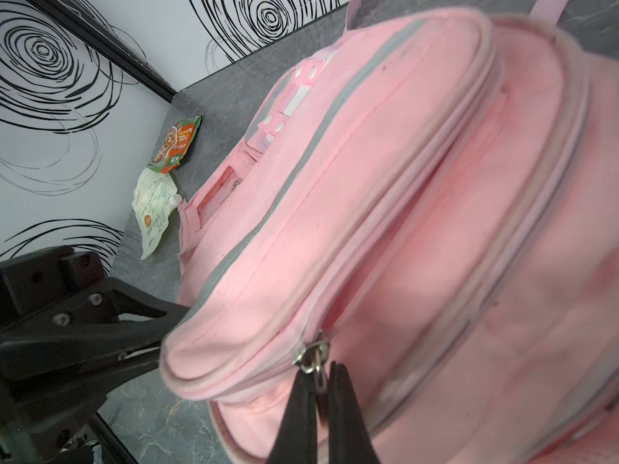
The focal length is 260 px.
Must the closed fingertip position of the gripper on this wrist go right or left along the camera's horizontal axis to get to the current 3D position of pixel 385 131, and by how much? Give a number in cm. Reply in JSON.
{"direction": "right", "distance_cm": 2.3}

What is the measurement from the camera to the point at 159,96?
2.588 ft

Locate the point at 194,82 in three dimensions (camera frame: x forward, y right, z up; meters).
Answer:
(0.720, -0.312, 0.381)

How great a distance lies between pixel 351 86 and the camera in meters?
0.112

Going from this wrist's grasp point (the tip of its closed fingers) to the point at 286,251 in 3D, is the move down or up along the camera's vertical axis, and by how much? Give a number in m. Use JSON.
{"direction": "up", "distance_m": 0.042}

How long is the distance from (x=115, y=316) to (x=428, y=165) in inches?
7.87

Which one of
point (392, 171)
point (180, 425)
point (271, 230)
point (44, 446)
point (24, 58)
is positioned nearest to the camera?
point (392, 171)

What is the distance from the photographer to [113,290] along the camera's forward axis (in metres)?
0.172

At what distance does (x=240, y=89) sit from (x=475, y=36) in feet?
1.791

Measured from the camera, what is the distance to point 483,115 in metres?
0.086

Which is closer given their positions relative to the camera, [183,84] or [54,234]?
[54,234]

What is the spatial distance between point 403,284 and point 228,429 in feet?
0.336

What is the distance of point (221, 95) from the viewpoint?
583 millimetres

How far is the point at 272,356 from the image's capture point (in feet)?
0.318

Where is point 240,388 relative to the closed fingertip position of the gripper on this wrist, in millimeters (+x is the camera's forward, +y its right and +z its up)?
(13, -31, -9)

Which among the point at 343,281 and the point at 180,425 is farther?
the point at 180,425

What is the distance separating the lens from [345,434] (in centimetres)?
6.1

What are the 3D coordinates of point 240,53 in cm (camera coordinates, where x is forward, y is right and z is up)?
(61.8, -16.2, 39.5)

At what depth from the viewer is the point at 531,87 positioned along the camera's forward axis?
9.3 cm

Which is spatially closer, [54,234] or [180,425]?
[180,425]

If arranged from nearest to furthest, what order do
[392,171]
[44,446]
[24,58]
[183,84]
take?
[392,171] → [44,446] → [24,58] → [183,84]

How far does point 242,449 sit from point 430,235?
0.382ft

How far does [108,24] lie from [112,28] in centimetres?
1.0

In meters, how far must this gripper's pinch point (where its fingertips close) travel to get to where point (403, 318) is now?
0.037

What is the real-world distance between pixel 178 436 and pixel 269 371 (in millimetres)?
368

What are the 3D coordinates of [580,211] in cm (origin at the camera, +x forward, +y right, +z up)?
(8.5, 9.3, 0.7)

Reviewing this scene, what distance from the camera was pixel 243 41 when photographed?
58.9 centimetres
